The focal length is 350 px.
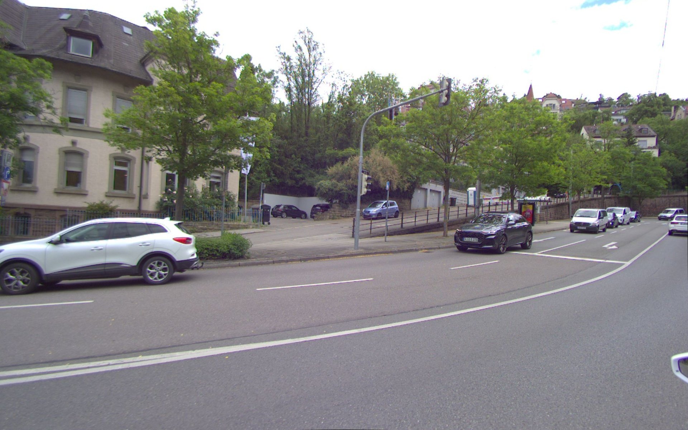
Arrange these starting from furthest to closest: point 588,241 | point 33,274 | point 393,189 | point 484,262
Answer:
1. point 393,189
2. point 588,241
3. point 484,262
4. point 33,274

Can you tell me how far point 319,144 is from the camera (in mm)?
45205

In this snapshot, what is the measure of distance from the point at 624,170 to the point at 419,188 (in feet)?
146

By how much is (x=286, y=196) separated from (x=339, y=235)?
936 inches

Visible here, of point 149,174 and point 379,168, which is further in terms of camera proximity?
point 379,168

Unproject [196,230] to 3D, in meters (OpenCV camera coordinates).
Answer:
(-3.86, 0.33, 9.07)

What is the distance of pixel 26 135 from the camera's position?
19938 mm

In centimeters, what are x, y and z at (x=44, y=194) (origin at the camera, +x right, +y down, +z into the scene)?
(-1715, -127, 2002)

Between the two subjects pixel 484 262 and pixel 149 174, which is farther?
pixel 149 174

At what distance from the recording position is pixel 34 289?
25.9ft

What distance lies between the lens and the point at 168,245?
8605 millimetres

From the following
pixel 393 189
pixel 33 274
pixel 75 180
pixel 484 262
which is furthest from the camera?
pixel 393 189

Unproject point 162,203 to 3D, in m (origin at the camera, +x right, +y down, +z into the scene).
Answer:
(-11.09, -0.82, 21.21)

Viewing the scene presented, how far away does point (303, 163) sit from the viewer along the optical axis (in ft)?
147

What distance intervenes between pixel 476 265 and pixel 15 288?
12077 millimetres

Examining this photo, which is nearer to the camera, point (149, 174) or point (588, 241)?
point (588, 241)

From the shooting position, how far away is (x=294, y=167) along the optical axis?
41880 mm

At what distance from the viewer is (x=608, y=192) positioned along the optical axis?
60.9 meters

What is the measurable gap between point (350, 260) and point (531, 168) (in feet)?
76.0

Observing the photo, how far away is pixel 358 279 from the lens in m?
8.76

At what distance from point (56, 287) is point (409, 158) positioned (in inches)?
691

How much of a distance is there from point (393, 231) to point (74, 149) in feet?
63.4

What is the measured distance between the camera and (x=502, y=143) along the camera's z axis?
82.6ft
